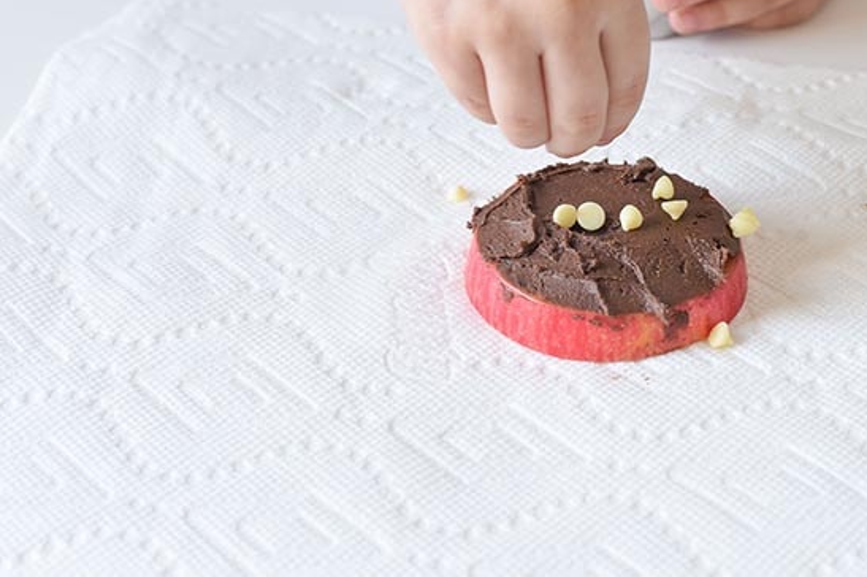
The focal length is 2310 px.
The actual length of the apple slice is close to 6.7 centimeters.
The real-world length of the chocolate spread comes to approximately 7.2 centimeters.
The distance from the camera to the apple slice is 60.9 centimeters.
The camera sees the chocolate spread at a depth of 62.0 centimeters.
